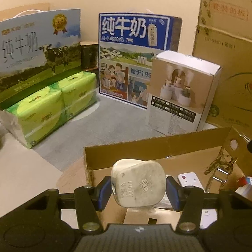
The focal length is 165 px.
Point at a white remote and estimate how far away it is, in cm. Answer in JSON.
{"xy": [189, 179], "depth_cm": 29.3}
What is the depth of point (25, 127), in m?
0.290
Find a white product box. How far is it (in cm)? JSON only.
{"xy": [182, 92], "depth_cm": 31.9}
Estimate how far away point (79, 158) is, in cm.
32.5
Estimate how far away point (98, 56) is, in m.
0.460
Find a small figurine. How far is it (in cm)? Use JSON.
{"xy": [248, 187], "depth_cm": 22.7}
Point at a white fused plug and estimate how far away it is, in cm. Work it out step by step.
Location: (138, 184)
Edges: (138, 159), (138, 207)
Size in pixels = 207 - 159 = 48 px
Actual size ≈ 4.4 cm
Depth = focal length × actual size / size in pixels = 165 × 4.4 / 48 = 15.1 cm
